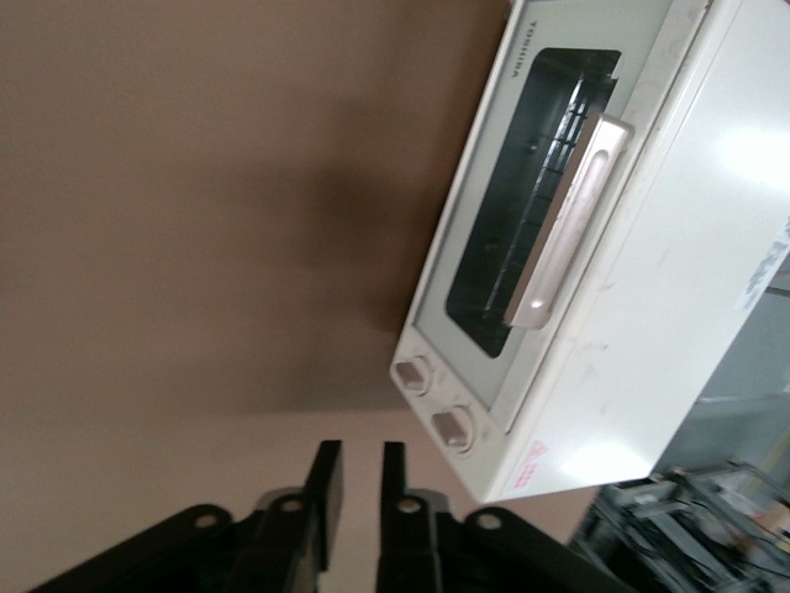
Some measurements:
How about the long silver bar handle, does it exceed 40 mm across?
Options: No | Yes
No
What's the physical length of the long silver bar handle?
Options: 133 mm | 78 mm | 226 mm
133 mm
